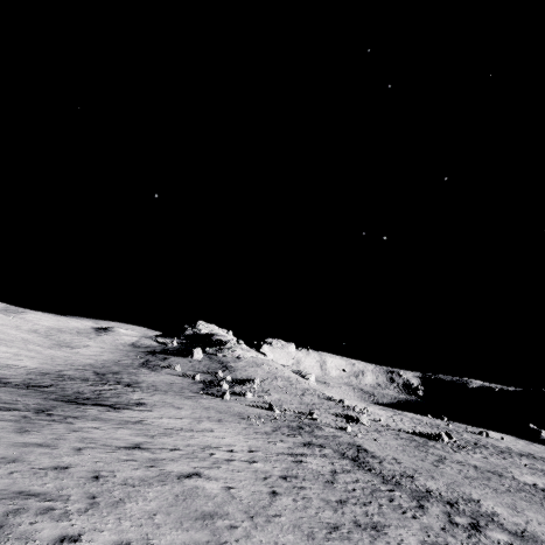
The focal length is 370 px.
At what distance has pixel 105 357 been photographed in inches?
2900

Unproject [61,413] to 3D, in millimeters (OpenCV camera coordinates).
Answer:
(-10456, 7128, 16918)

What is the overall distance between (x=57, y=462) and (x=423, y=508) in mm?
14900

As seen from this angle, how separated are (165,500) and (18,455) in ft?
13.6

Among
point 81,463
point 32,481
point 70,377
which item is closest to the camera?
point 32,481

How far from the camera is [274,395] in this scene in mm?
63581

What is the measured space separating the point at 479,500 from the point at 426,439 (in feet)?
112

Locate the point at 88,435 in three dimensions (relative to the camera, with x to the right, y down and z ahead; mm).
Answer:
(-7241, 6521, 13450)

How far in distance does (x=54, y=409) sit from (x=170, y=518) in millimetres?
13576

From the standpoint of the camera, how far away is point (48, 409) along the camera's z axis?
17.4m

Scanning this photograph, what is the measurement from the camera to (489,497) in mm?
22288

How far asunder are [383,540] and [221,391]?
49.5 meters

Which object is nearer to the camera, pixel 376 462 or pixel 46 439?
pixel 46 439

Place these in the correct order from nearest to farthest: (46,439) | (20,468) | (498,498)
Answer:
(20,468), (46,439), (498,498)

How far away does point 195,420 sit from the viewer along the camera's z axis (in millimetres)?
27036

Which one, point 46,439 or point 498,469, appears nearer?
point 46,439

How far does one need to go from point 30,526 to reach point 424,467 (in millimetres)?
29619

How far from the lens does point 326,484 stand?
15853mm

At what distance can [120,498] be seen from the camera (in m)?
8.04

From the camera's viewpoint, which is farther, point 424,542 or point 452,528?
point 452,528

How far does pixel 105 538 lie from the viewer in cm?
601

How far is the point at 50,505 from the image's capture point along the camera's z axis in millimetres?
6628

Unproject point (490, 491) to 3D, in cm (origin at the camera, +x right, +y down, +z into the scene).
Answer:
(1379, 1433, 2435)
